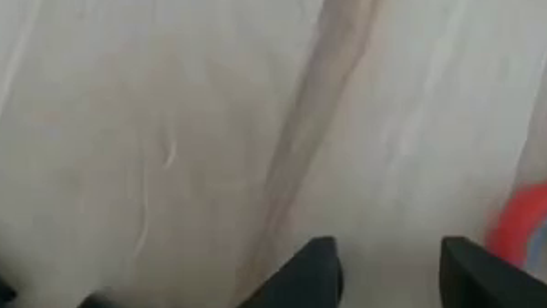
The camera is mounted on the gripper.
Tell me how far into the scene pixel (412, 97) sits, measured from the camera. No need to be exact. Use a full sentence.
From the lens, pixel (412, 97) is about 10 cm away.
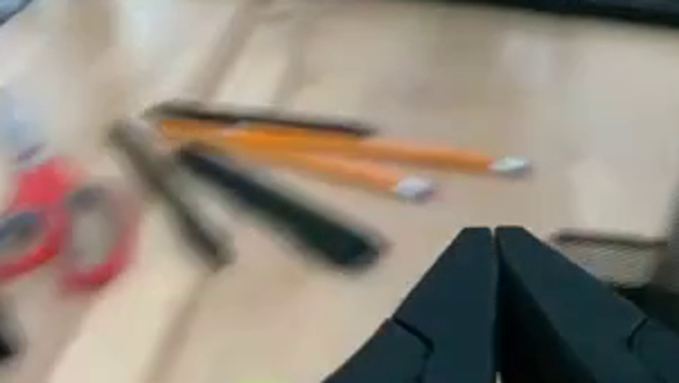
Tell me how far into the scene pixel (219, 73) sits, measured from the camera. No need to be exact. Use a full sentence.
From the lens, pixel (219, 73) is about 52 cm away.
